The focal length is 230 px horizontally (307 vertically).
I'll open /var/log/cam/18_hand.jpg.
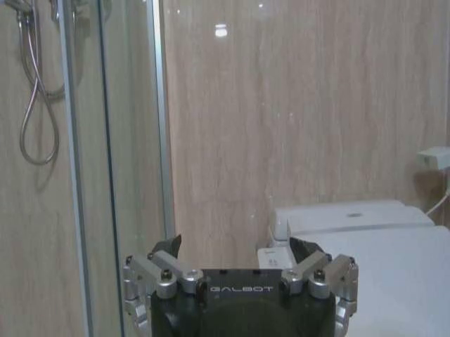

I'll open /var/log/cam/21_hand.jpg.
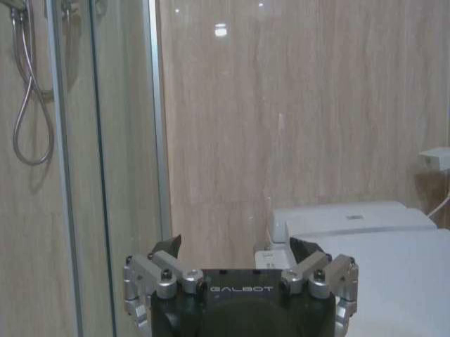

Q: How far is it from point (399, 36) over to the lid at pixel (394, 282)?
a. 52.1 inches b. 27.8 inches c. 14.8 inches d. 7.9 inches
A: b
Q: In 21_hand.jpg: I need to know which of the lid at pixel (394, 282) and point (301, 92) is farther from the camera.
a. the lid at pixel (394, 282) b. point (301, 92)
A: b
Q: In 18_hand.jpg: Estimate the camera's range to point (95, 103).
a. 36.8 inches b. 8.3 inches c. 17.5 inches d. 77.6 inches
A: c
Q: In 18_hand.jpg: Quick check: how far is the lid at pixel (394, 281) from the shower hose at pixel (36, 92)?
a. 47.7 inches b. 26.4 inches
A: a
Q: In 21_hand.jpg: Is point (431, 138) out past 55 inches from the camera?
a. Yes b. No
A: b
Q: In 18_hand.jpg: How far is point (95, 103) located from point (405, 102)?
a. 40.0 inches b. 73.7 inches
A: a
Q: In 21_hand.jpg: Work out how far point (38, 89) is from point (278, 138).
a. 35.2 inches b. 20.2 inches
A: a
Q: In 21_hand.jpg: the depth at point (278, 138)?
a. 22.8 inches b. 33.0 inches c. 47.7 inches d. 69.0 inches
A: b
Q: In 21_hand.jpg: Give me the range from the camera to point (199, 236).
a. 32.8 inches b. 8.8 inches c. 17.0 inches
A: a
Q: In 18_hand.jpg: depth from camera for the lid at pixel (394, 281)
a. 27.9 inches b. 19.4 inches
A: b
